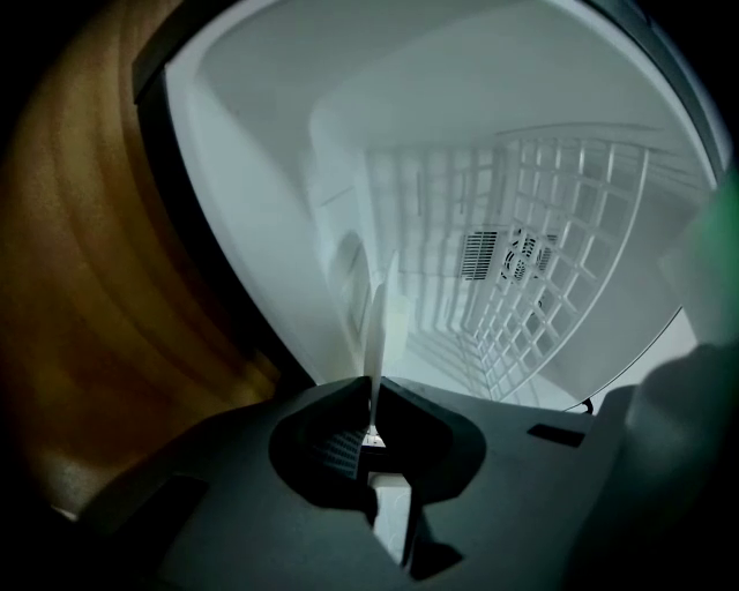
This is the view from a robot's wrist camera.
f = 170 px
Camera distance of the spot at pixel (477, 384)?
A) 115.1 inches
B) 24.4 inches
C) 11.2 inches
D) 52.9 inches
C
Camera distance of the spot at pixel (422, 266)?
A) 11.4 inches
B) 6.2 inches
A
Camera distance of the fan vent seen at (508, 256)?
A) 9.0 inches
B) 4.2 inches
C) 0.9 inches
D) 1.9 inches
A
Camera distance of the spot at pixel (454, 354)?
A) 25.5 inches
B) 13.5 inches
B
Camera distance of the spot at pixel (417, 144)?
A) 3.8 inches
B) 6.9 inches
B
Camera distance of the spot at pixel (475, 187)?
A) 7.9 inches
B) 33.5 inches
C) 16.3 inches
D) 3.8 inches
A
